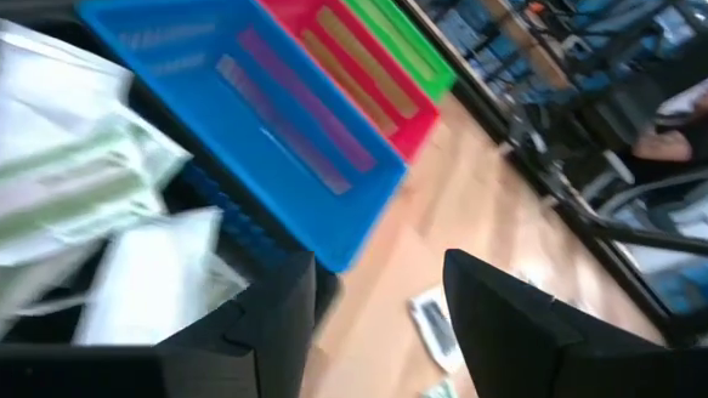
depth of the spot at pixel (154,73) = 21.6 centimetres
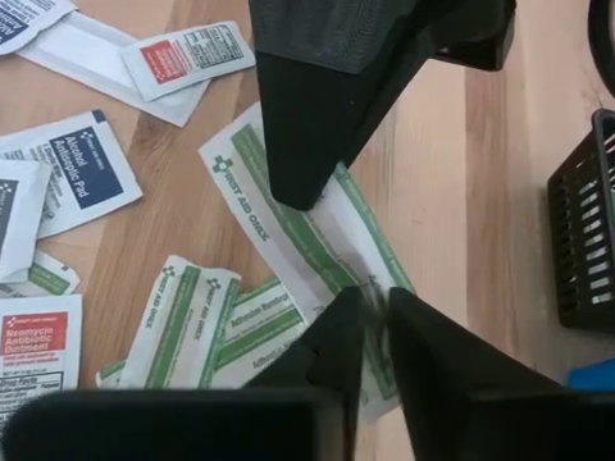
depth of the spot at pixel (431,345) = 7.3 centimetres
